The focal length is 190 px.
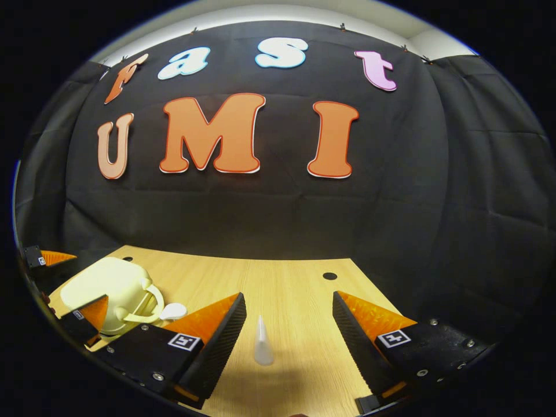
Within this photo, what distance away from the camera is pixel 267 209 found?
25.22 inches

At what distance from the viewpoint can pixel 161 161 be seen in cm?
54.4

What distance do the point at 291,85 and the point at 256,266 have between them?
0.747 metres

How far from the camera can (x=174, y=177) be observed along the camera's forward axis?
0.572 metres

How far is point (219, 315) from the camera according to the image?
10.4cm

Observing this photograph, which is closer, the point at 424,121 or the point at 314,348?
the point at 314,348

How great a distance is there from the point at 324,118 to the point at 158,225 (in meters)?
0.758

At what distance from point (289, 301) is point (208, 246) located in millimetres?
393

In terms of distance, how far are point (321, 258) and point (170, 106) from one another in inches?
34.88

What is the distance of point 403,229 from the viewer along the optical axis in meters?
0.667

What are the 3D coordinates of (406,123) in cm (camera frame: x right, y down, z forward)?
(53.0, -41.2, 56.3)

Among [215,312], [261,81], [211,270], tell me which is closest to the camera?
[215,312]

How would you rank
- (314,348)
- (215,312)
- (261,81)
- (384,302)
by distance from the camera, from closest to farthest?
(215,312)
(314,348)
(384,302)
(261,81)

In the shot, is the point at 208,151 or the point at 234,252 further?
the point at 234,252

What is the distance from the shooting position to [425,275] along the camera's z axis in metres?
0.623

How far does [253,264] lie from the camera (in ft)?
2.214

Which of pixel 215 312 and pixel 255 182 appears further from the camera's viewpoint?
pixel 255 182

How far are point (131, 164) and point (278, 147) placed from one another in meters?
0.571

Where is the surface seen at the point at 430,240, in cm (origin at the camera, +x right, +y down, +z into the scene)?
(68.9, 15.7, 62.7)

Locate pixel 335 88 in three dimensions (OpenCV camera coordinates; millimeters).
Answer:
(198, -487, 513)

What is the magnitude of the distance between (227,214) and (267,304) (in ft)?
1.198

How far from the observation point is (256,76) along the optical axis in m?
0.479

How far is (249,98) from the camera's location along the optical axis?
502 millimetres
